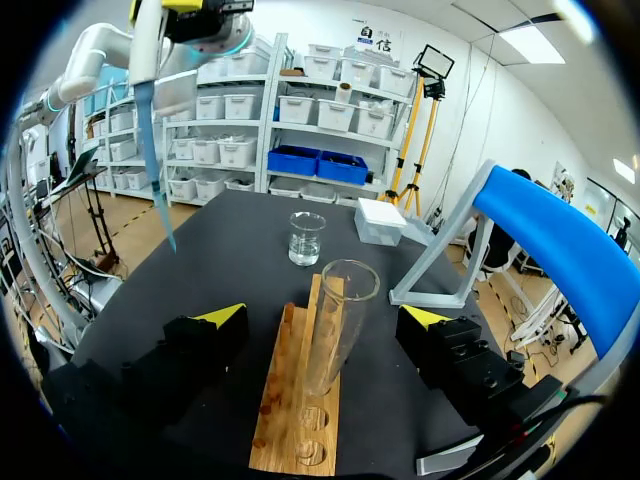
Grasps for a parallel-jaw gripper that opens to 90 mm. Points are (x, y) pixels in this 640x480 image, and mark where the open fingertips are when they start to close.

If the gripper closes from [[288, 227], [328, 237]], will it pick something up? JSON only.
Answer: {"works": true}

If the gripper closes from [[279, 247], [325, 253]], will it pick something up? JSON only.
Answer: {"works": false, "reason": "misses"}

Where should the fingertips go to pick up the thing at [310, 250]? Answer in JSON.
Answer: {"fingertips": [[283, 231], [329, 236]]}

